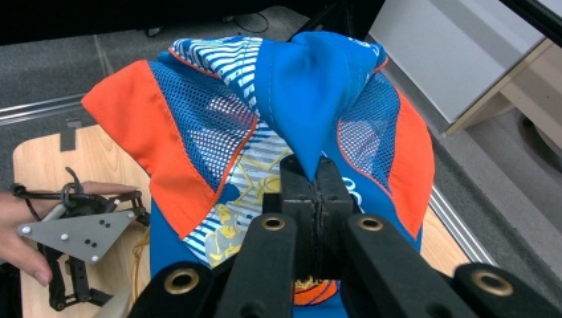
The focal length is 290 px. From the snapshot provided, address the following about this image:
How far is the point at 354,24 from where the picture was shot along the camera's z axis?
1.407m

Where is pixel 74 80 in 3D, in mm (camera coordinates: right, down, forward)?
(-919, -351, 1277)

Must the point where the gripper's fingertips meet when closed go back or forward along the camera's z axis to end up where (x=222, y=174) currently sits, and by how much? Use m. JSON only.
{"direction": "forward", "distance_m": 0.022}

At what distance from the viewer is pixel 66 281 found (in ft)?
1.167

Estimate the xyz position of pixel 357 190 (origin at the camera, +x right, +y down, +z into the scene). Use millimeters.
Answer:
(33, 14, 125)

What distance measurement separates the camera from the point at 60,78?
4.151 ft

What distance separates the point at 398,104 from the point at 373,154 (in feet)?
0.117

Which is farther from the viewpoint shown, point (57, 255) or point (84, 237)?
point (57, 255)

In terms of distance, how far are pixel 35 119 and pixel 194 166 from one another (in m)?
1.417

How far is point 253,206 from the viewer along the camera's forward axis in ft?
0.423

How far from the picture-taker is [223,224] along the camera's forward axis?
13.0cm

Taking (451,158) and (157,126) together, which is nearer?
(157,126)

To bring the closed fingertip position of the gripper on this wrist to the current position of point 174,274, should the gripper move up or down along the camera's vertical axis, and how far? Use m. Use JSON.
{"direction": "down", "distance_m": 0.017}

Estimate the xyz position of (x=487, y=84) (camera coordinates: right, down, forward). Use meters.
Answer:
(0.888, -0.321, 1.229)

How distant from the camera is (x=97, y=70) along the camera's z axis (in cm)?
132.6

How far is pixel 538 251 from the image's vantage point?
122.4cm

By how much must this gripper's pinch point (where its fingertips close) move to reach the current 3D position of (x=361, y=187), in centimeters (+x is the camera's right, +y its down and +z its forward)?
(2.7, 0.6, 1.4)

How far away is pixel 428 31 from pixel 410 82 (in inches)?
10.68

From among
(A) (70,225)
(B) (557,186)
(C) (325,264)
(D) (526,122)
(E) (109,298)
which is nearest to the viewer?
(C) (325,264)

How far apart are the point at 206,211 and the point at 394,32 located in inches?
66.92

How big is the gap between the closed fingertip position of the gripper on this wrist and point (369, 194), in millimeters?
34

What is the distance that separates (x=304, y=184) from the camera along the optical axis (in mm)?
91

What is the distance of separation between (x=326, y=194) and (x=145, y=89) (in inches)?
4.25

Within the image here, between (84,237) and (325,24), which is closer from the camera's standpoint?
(84,237)

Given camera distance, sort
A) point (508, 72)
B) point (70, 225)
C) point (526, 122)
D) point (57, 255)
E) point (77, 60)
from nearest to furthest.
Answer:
point (70, 225), point (57, 255), point (508, 72), point (77, 60), point (526, 122)

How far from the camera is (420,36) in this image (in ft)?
4.634

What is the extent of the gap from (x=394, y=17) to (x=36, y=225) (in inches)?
67.01
